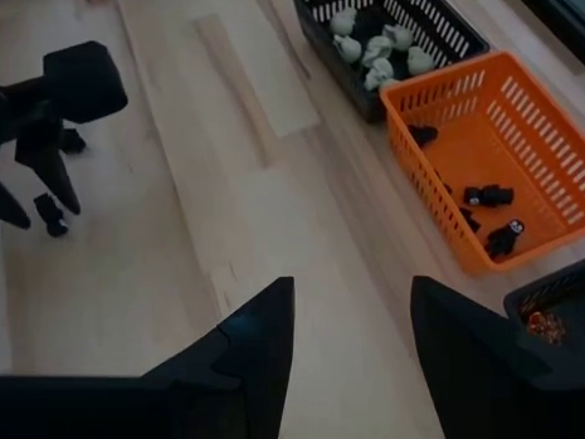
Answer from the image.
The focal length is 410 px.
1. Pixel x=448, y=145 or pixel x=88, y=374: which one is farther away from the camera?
pixel x=448, y=145
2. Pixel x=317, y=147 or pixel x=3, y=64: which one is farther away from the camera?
pixel x=3, y=64
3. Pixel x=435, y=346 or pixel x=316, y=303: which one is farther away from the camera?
pixel x=316, y=303
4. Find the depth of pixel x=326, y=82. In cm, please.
38.0
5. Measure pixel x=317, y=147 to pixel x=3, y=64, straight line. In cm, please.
32.5
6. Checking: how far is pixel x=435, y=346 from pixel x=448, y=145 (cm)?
28.5
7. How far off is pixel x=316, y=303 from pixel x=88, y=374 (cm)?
16.0
